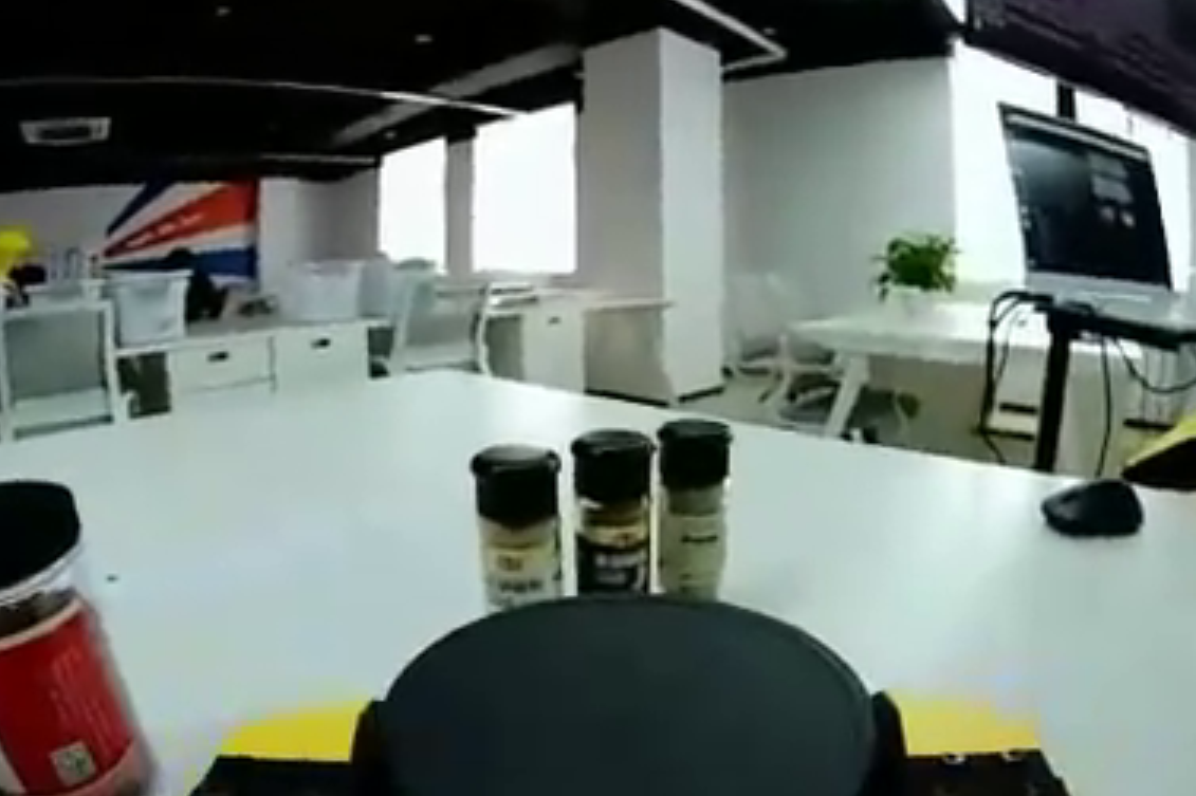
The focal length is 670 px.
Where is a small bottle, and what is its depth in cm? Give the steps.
Position in the image: (515, 474)
Endpoints: (479, 527), (558, 524)
Size in pixels = √((558 − 479)² + (527 − 524)²) = 79 px
Real size ≈ 3.5 cm
Depth = focal length × real size / size in pixels = 670 × 3.5 / 79 = 29.7 cm
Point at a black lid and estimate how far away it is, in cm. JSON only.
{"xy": [626, 775], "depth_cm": 8.6}
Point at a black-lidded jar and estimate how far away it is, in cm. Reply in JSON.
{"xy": [613, 458], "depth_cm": 31.3}
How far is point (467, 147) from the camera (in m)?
5.635
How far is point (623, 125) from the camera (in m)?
4.280
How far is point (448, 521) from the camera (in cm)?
50.0
